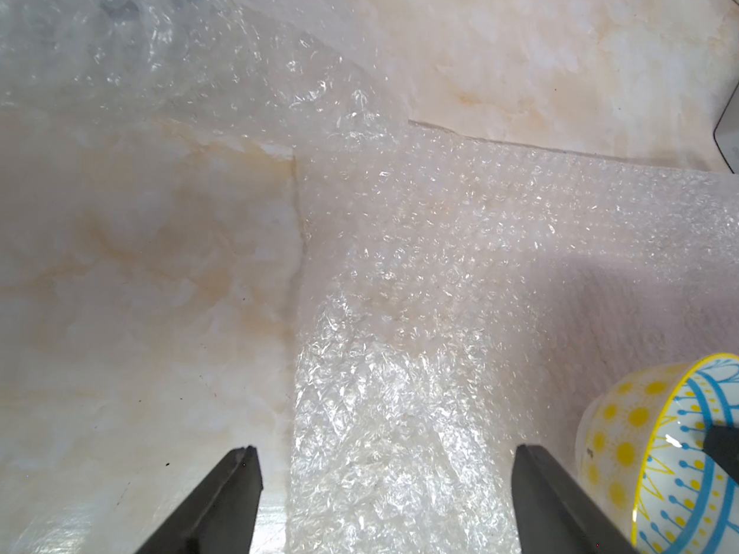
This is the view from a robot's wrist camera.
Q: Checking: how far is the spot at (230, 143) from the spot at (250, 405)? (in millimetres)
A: approximately 113 millimetres
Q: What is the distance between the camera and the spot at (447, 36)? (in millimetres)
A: approximately 235 millimetres
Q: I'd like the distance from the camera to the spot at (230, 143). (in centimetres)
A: approximately 18.6 centimetres
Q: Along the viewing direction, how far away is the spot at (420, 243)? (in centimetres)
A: approximately 21.7 centimetres
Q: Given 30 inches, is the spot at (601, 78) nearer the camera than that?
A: yes
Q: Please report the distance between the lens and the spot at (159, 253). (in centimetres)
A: approximately 17.2 centimetres
